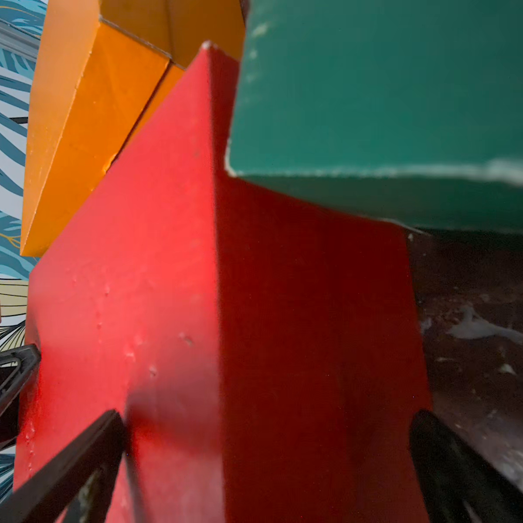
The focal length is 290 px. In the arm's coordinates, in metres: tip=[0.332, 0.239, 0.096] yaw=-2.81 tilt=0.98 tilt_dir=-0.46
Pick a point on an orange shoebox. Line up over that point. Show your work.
Orange shoebox: at (117, 48)
Where the gripper would land: (267, 424)
Error right in the image ~ -0.089 m
Error up in the image ~ 0.169 m
Image right, in the arm's axes = (cos(yaw), sin(yaw)) = (cos(-2.81), sin(-2.81)) = (-0.946, -0.326)
Image up, in the arm's axes = (-sin(yaw), cos(yaw)) = (0.326, -0.946)
Move = error right * image right + error up * image up = -0.089 * (-0.946, -0.326) + 0.169 * (0.326, -0.946) = (0.139, -0.131) m
Goal = tip + move = (0.332, 0.239) + (0.139, -0.131) = (0.471, 0.108) m
Length of the move = sqrt(0.139**2 + (-0.131)**2) = 0.191 m
Lined up before the move (within 0.02 m)? 0.191 >= 0.02, so no
